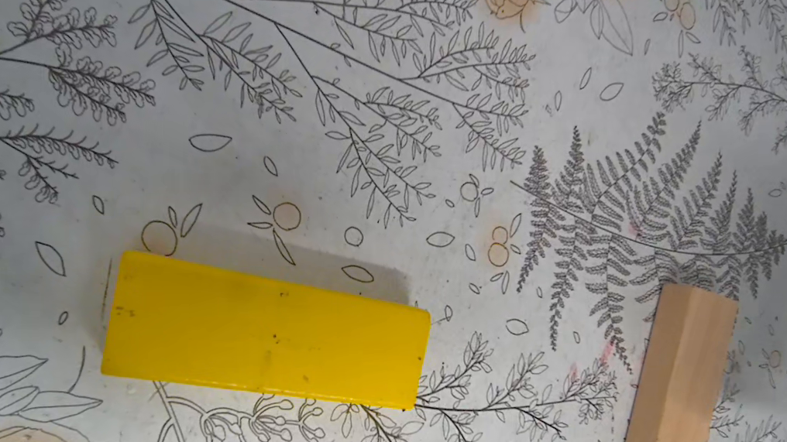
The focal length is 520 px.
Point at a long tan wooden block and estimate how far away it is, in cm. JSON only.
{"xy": [680, 382], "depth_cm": 20.5}
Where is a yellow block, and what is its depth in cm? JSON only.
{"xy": [210, 327], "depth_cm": 13.6}
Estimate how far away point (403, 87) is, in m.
0.166
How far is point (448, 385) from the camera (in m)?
0.182
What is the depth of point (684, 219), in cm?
21.7
